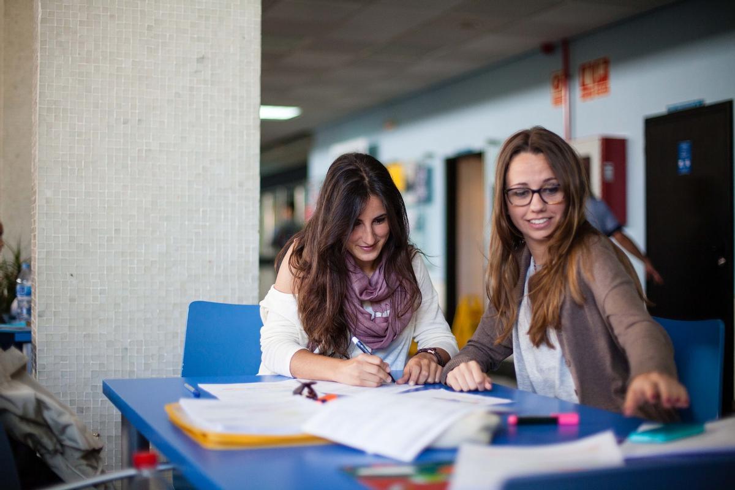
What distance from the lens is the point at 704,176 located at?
501 centimetres

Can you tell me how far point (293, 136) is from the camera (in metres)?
12.2

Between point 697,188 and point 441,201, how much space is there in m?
3.54

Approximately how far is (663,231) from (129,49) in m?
4.07

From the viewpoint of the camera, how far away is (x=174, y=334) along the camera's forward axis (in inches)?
104

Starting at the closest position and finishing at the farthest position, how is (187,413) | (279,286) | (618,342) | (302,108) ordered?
1. (187,413)
2. (618,342)
3. (279,286)
4. (302,108)

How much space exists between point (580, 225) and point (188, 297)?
1.51m

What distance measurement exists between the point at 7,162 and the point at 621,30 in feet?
15.1

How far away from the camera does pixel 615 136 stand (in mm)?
5848

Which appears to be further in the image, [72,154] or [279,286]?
[72,154]

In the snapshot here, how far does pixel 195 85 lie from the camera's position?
269 cm

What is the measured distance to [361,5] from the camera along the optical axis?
538 centimetres

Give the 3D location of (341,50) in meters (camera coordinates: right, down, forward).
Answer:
(-0.23, -1.73, 6.69)

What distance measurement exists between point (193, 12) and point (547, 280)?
67.2 inches

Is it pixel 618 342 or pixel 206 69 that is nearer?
pixel 618 342

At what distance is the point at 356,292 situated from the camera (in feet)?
6.68

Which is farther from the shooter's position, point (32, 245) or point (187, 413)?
point (32, 245)

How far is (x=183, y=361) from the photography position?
85.4 inches

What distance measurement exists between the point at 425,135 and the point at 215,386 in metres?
7.25

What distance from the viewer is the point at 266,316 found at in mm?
2074

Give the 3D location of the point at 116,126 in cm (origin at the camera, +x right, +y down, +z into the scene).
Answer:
(-86, -41, 258)

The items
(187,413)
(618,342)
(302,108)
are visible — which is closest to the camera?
(187,413)

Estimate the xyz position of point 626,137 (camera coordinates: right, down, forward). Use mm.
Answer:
(1987, -825, 5777)
